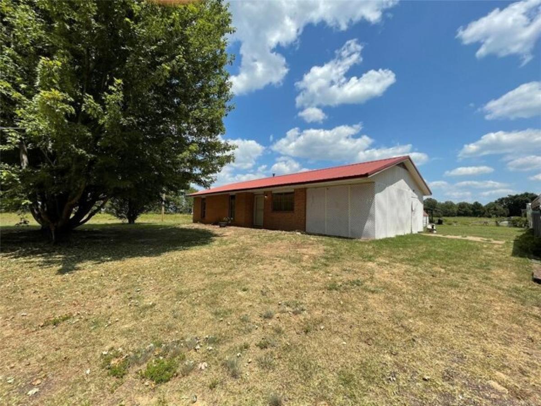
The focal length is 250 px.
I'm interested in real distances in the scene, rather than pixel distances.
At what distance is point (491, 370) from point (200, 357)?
10.7 feet

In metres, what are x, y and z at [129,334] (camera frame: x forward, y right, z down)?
(3.60, -1.99, 1.86)

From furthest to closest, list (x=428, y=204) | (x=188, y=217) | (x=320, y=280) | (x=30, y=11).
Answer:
(x=428, y=204)
(x=188, y=217)
(x=30, y=11)
(x=320, y=280)

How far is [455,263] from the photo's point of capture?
23.7ft

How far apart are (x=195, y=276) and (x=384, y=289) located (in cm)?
410

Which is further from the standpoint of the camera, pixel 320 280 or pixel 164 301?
pixel 320 280

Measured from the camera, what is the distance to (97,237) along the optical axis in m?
11.6

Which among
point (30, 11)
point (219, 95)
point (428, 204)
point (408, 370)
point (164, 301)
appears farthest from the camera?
point (428, 204)

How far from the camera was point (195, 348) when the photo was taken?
325 centimetres

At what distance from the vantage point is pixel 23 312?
428 centimetres

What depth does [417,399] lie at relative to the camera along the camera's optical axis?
7.83 ft

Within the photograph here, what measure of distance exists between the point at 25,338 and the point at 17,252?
21.6 feet

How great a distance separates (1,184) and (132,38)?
586cm

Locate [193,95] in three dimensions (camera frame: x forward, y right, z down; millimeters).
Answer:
(9891, -2983, -4172)

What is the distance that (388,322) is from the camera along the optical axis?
381 centimetres

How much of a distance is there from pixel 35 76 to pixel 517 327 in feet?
41.6

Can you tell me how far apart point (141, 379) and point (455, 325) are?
13.9 feet

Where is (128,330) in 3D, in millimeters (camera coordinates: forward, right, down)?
(3697, -2063, 1854)

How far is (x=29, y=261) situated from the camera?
7.17 meters

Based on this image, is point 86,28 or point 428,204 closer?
point 86,28

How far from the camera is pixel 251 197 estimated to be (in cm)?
1780

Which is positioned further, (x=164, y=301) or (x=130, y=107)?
(x=130, y=107)

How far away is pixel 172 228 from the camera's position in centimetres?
1695
